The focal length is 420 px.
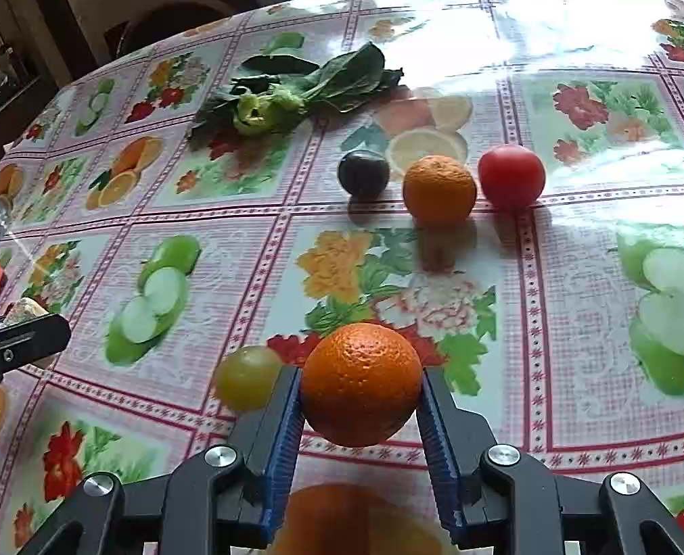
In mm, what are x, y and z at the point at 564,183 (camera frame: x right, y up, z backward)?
(113, 48, -186)

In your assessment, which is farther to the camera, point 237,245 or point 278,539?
point 237,245

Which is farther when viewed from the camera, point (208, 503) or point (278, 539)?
point (278, 539)

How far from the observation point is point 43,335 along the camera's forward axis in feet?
0.518

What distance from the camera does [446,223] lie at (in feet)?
0.607

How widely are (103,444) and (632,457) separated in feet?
0.700

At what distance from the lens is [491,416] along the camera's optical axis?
13.1 centimetres

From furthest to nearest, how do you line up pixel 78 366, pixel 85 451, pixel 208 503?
pixel 78 366, pixel 85 451, pixel 208 503

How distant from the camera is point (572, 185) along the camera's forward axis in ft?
0.601

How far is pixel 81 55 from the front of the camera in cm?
137.8

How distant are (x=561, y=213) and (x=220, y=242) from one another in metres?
0.178

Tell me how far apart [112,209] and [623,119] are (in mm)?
364

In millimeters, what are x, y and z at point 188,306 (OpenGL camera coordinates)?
(-78, -15, -201)

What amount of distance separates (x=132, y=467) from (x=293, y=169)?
0.625 ft

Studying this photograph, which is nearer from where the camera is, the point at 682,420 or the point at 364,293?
the point at 682,420

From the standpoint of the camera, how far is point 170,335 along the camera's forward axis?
0.191 m

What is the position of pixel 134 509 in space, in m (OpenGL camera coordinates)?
(-0.042, -0.046, -0.066)

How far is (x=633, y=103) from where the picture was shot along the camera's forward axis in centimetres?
19.9

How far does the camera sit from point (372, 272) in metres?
0.186

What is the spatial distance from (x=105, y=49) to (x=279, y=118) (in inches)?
74.10

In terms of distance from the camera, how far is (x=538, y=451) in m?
0.118

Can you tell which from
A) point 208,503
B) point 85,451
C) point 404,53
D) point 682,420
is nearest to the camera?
point 208,503

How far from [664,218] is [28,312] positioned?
30.3 cm
